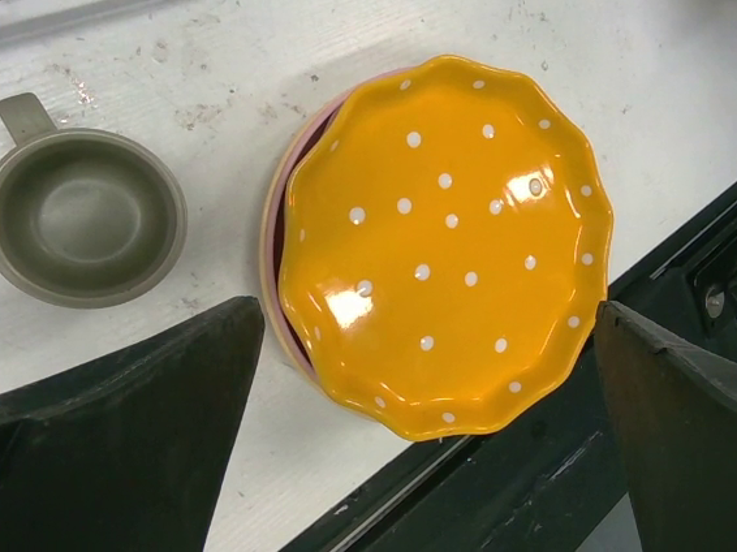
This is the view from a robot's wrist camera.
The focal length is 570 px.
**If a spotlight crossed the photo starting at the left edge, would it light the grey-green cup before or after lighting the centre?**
before

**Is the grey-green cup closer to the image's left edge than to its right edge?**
yes

